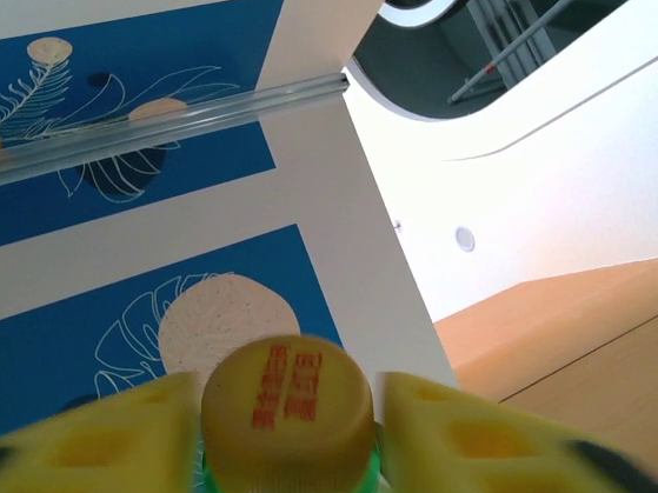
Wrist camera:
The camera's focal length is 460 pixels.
### how much distance between gripper fingers and the yellow cap @ (287, 401)
~1.4 centimeters.

